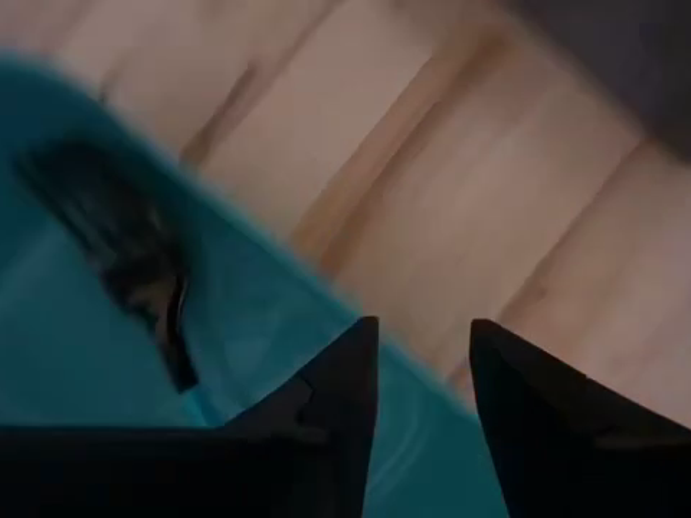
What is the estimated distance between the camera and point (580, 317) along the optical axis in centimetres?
19.9

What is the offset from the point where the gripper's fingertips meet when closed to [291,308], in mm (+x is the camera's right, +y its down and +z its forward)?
(-42, 1, 90)

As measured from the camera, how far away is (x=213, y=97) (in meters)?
0.191

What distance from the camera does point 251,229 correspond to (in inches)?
7.65

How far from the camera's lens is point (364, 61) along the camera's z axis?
0.625 feet

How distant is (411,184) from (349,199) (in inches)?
1.05

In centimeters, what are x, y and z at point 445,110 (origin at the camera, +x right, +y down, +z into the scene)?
(4.2, -6.2, 19.2)

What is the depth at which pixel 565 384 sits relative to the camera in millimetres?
69

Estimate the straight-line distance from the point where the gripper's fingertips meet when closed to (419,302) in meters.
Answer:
0.091

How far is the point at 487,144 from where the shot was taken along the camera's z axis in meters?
0.193

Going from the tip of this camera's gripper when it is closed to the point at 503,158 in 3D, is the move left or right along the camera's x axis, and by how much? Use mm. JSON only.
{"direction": "right", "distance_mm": 47}

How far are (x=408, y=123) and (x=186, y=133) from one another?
0.089 m

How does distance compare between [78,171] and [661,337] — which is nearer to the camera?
[78,171]

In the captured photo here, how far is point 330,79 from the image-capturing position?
19.1 centimetres

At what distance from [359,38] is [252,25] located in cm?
4.2

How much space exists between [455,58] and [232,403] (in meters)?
0.172

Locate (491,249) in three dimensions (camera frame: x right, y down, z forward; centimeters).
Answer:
(6.3, -0.4, 19.7)

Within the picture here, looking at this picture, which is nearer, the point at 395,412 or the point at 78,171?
the point at 78,171

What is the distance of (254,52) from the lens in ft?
0.623

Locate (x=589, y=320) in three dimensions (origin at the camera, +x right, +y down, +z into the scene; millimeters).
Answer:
(110, 28, 200)

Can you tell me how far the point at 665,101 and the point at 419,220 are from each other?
122 millimetres

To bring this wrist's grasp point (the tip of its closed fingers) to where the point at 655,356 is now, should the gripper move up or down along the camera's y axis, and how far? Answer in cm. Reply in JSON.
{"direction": "down", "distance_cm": 2.5}

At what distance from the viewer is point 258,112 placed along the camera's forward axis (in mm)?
192

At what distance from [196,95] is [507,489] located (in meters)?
0.176
